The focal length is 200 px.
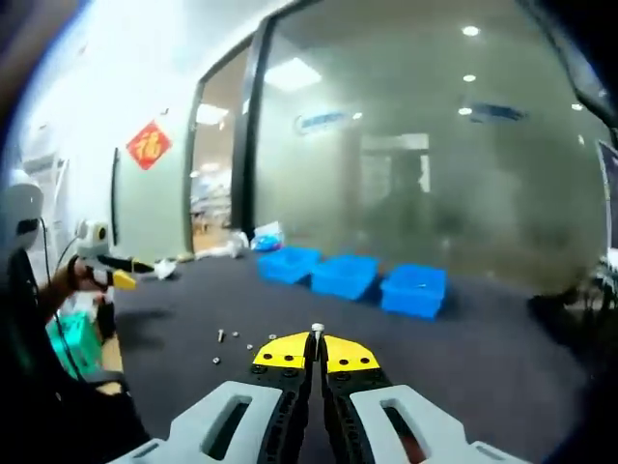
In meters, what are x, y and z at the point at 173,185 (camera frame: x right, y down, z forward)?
(-1.252, -0.458, 1.389)

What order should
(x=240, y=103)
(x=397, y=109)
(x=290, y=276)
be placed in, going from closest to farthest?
(x=290, y=276), (x=397, y=109), (x=240, y=103)

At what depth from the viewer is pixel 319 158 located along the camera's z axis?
2.440 ft

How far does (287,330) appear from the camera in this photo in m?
0.303

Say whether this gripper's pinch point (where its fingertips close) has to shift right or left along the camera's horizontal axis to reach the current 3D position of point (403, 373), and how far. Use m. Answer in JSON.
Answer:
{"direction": "right", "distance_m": 0.094}

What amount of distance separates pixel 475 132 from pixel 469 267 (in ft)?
1.339

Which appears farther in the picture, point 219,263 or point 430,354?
point 219,263

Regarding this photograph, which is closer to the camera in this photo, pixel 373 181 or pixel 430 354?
pixel 430 354

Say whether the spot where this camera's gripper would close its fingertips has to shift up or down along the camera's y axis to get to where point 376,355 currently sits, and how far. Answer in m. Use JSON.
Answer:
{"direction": "down", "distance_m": 0.105}

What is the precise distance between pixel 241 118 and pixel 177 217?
1.083 metres

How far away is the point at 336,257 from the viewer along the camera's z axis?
1.836 feet

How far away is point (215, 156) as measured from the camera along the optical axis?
1.366 meters

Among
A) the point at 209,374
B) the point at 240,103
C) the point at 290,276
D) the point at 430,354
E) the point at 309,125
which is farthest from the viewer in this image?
the point at 240,103

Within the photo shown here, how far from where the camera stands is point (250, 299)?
1.329ft

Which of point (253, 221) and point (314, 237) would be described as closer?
point (314, 237)

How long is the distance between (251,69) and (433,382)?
4.746 ft

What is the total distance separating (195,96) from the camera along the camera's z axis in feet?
4.335

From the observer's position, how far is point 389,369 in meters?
0.210

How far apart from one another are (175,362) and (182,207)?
1.701m

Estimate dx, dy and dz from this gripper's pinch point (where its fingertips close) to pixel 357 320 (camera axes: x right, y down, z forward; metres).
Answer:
(0.056, 0.089, 0.208)

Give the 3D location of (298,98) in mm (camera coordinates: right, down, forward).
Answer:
(-90, -621, 750)

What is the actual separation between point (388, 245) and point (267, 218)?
58.1cm

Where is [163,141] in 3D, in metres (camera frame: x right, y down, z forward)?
(-1.325, -0.825, 1.221)

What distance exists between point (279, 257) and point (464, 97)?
787mm

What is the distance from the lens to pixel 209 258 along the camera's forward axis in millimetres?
680

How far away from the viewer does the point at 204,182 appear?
1.511 m

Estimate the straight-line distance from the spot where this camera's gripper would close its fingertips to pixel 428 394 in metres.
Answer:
0.168
